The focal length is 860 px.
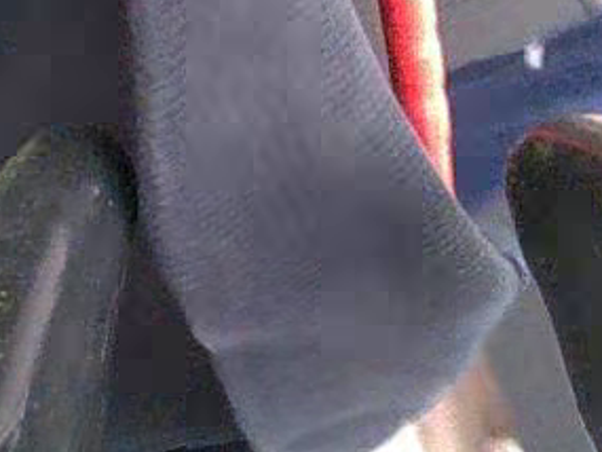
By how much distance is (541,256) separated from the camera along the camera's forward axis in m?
0.100

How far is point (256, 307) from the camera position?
0.356ft

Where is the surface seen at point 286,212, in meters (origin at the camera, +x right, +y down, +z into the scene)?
(-0.002, -0.002, 0.103)

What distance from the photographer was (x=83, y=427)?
0.222 feet

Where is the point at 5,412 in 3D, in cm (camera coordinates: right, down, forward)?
(-2.0, 1.3, 5.7)

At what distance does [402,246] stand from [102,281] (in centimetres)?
4.8

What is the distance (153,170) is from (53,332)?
0.102ft

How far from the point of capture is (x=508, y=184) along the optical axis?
108 millimetres

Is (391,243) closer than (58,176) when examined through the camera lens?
No

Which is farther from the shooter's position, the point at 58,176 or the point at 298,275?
the point at 298,275

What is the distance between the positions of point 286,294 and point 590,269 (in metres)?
0.037

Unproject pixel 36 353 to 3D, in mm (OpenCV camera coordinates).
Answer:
(-19, 9, 61)

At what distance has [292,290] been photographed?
11.0 centimetres

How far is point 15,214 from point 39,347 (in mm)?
16

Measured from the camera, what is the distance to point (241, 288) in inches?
4.14

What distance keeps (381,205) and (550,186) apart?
2.0cm

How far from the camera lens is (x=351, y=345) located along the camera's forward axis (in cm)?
12.1

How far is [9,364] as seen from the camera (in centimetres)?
5.9

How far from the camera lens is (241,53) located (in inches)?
3.60
